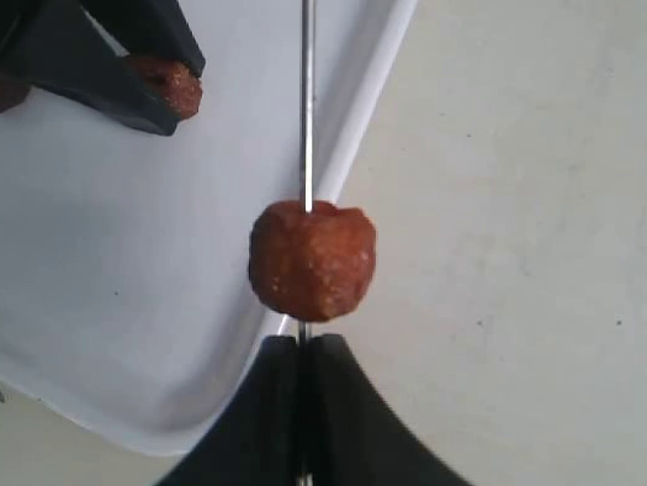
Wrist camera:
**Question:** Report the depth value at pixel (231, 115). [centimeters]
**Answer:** 20.3 centimeters

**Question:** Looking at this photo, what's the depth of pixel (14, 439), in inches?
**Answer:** 7.8 inches

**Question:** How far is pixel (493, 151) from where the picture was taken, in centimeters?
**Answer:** 18.6 centimeters

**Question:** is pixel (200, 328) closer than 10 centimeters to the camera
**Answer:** no

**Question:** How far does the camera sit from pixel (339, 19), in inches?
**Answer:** 8.0 inches

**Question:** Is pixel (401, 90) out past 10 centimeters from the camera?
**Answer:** yes

